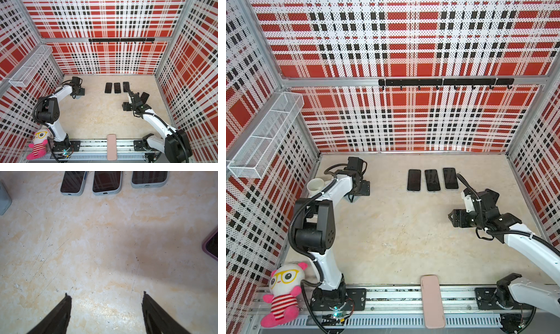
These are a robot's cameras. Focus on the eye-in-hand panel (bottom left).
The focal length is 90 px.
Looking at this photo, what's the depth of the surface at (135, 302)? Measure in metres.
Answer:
0.182m
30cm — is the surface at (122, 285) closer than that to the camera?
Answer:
yes
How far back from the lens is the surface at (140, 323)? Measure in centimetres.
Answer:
17.5cm
